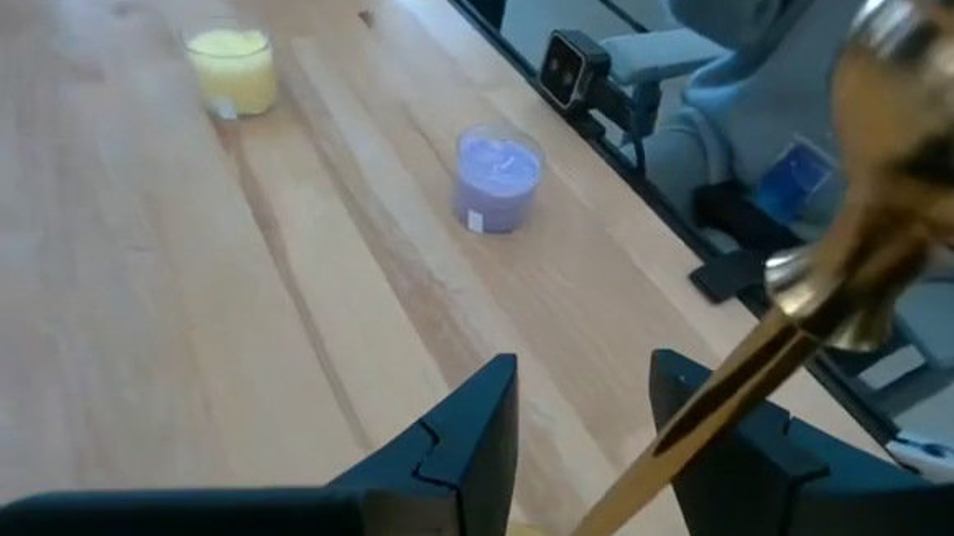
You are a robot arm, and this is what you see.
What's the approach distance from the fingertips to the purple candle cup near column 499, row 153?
Close to 8.7 inches.
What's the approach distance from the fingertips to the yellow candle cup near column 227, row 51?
Close to 9.7 inches.
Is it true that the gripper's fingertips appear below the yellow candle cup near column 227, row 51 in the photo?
Yes.
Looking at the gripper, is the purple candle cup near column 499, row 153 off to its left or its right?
Left, I think.
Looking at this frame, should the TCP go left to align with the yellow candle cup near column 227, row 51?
yes
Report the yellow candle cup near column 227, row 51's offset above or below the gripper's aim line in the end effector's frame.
Go 2.9 inches up.
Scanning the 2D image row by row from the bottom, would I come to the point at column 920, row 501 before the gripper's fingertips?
Yes.
